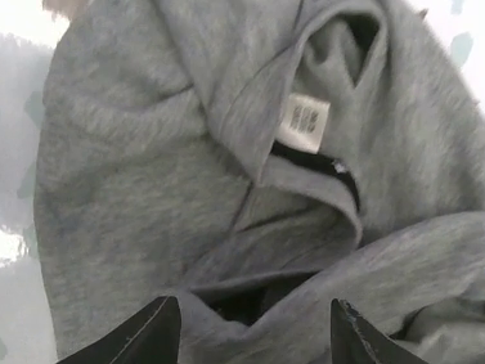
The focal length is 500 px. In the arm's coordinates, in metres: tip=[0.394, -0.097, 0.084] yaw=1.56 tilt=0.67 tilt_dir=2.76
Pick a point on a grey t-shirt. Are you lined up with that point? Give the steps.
Grey t-shirt: at (183, 170)
Going straight down, the gripper lands at: (216, 249)
Gap right in the image: about -0.012 m
Gap up in the image: about 0.032 m
Image right, in the arm's axes = (cos(yaw), sin(yaw)) = (cos(1.56), sin(1.56)) = (0.011, 1.000)
Image up, in the arm's axes = (-sin(yaw), cos(yaw)) = (-1.000, 0.011)
Move = gap right * image right + gap up * image up = -0.012 * (0.011, 1.000) + 0.032 * (-1.000, 0.011) = (-0.032, -0.012) m
Target = tip + move = (0.394, -0.097) + (-0.032, -0.012) = (0.362, -0.109) m
Distance to move = sqrt((-0.032)^2 + (-0.012)^2) = 0.034 m
Lined up (within 0.02 m)? 0.034 >= 0.02, so no
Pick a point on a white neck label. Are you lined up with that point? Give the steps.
White neck label: at (302, 118)
Going straight down, the gripper lands at: (216, 249)
Gap right in the image: about 0.034 m
Gap up in the image: about 0.053 m
Image right, in the arm's axes = (cos(yaw), sin(yaw)) = (cos(1.56), sin(1.56)) = (0.011, 1.000)
Image up, in the arm's axes = (-sin(yaw), cos(yaw)) = (-1.000, 0.011)
Move = gap right * image right + gap up * image up = 0.034 * (0.011, 1.000) + 0.053 * (-1.000, 0.011) = (-0.053, 0.035) m
Target = tip + move = (0.394, -0.097) + (-0.053, 0.035) = (0.341, -0.062) m
Distance to move = sqrt((-0.053)^2 + 0.035^2) = 0.064 m
Lined up (within 0.02 m)? 0.064 >= 0.02, so no
